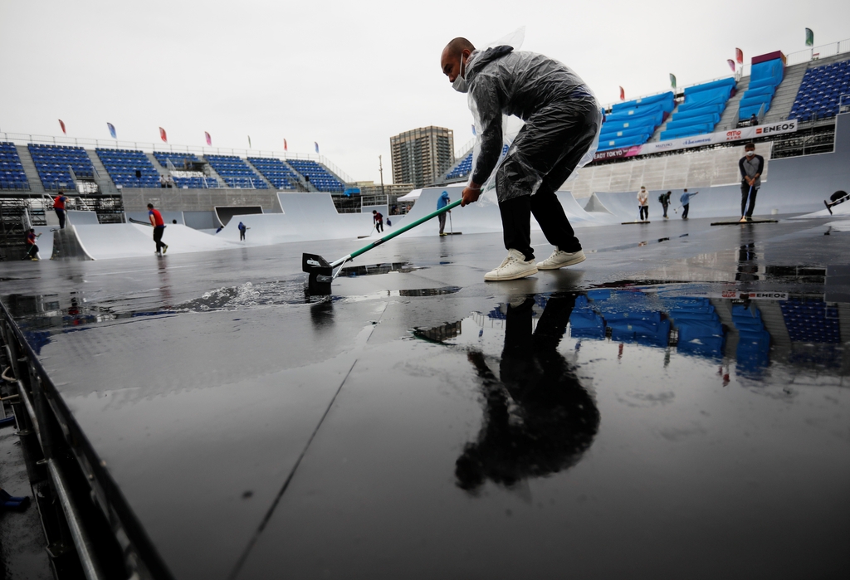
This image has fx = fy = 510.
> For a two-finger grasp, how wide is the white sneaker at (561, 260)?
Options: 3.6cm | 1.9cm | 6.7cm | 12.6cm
12.6cm
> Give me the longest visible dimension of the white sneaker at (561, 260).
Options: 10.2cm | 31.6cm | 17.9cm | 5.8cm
31.6cm
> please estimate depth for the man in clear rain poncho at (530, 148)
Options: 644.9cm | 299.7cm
299.7cm
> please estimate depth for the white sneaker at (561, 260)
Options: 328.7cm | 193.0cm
328.7cm
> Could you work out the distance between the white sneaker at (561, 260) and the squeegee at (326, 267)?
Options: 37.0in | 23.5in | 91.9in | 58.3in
58.3in
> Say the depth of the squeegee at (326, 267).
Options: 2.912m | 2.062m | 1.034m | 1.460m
2.912m
